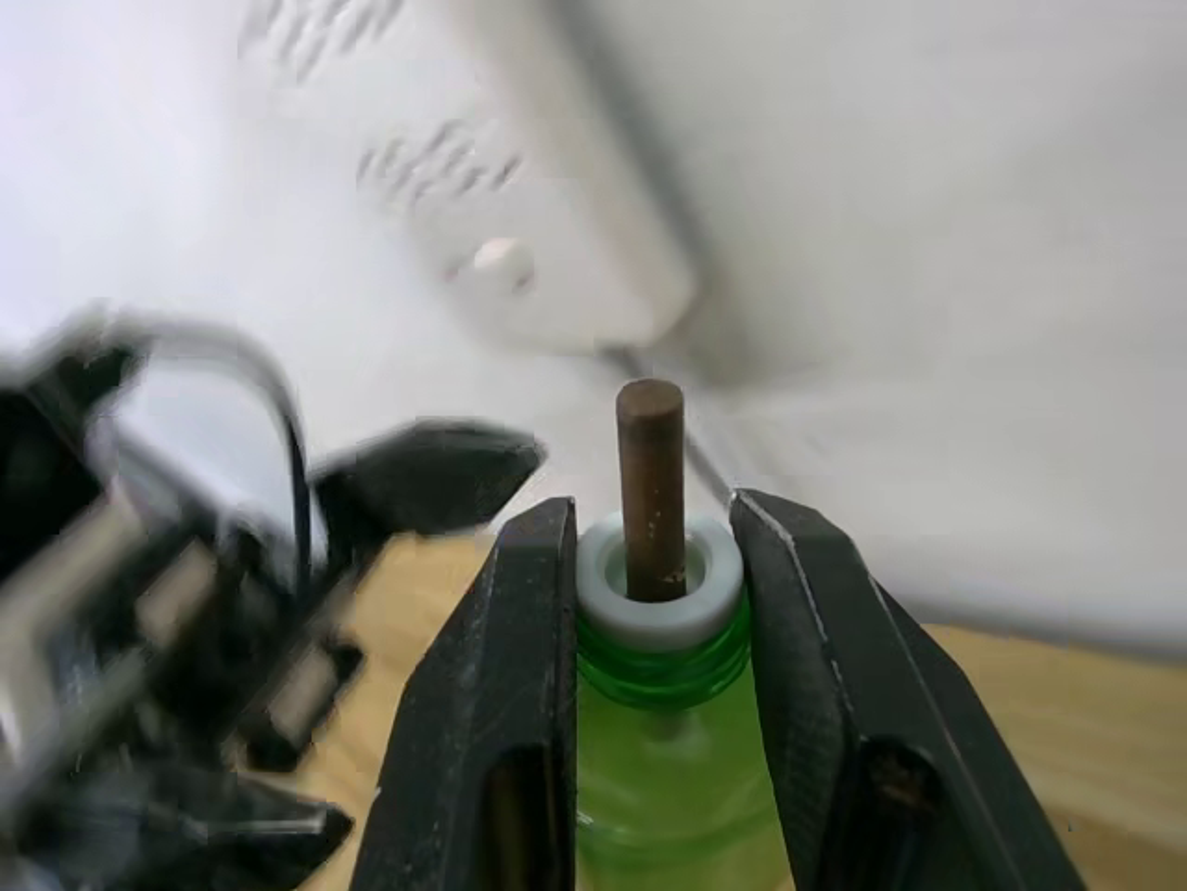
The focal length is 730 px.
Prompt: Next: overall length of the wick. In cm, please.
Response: 2.6

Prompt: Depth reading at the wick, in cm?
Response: 8.1

